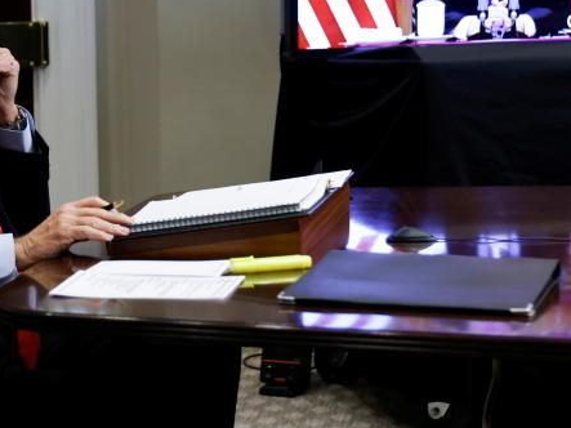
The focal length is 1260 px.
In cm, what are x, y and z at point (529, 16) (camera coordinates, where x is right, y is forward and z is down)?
(68, 355, -55)

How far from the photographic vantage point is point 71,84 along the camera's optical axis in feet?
12.8

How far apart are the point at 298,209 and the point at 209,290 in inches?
8.6

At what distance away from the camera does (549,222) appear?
6.05 ft

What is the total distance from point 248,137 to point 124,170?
42 centimetres

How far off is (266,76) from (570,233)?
2.37 m

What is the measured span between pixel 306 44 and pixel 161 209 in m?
1.72

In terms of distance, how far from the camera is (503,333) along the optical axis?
120 cm

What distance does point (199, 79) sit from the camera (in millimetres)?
3978

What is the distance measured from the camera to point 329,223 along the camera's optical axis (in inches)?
69.8

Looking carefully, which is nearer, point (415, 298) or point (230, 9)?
point (415, 298)

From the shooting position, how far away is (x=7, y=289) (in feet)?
4.83

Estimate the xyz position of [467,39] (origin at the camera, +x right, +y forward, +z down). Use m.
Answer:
(0.50, 3.51, -0.48)

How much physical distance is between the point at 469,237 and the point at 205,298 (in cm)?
48

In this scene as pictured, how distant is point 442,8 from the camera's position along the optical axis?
11.5 ft

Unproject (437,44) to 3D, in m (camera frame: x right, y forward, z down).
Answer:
(0.40, 3.35, -0.45)

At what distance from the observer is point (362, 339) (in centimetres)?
122

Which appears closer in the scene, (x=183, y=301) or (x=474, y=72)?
(x=183, y=301)

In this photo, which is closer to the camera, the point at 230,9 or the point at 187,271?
the point at 187,271

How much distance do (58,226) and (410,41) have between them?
2021 millimetres

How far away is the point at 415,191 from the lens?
218 cm

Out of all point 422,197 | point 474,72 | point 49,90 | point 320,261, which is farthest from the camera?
point 49,90

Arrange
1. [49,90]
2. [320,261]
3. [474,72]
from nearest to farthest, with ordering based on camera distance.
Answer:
[320,261] → [474,72] → [49,90]
